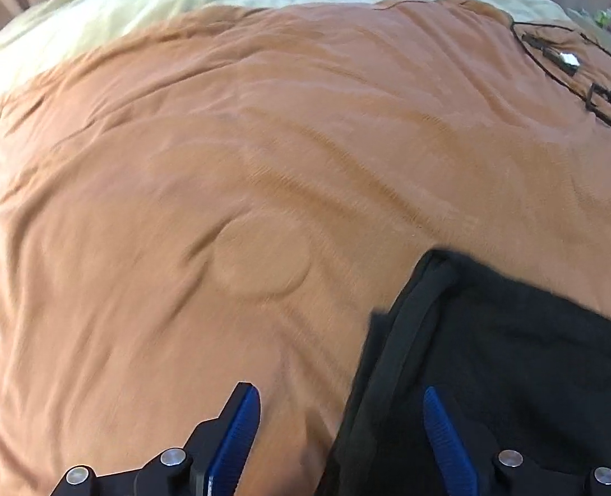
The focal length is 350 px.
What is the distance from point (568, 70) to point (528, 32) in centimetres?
11.3

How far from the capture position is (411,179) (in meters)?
0.192

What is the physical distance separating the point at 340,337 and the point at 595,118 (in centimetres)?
34.2

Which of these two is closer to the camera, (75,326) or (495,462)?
(495,462)

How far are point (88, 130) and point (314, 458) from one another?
1.049 ft

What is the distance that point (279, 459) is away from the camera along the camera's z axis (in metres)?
0.136

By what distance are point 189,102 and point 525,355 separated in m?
0.304

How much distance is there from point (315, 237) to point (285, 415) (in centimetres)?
9.1

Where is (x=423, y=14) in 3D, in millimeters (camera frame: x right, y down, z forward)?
(146, -324, 372)

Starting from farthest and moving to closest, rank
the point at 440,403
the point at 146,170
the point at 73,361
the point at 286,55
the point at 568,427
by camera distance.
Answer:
the point at 286,55, the point at 146,170, the point at 73,361, the point at 568,427, the point at 440,403

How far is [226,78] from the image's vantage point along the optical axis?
0.944ft

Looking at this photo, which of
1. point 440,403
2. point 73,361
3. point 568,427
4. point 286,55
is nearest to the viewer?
point 440,403

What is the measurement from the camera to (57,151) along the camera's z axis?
0.816ft

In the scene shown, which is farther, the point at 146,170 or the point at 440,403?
the point at 146,170

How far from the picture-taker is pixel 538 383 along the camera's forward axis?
13.3 centimetres

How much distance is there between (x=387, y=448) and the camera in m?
0.126

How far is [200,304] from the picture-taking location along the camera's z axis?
178 millimetres

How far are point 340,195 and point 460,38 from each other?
308mm

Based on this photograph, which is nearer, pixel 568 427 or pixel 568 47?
pixel 568 427

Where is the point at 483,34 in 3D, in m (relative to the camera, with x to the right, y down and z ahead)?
(0.213, -0.284, 0.338)

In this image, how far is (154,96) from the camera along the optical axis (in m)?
0.282

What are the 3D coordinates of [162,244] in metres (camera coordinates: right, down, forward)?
(-0.085, -0.004, 0.195)

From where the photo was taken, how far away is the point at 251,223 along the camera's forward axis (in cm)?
19.1
